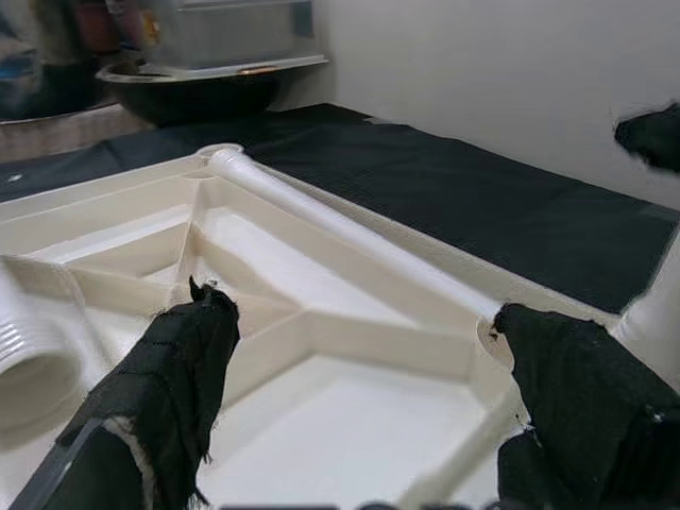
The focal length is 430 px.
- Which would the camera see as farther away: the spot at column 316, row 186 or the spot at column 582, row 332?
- the spot at column 316, row 186
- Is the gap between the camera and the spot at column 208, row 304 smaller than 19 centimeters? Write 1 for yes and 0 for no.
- 1
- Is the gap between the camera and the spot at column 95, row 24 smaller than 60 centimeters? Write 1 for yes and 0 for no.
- 0
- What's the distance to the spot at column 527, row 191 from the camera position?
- 49.4 centimeters
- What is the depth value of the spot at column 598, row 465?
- 6.9 centimeters
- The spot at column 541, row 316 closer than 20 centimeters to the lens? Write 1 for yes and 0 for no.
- 1
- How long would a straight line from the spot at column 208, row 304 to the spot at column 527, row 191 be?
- 47.0 centimeters
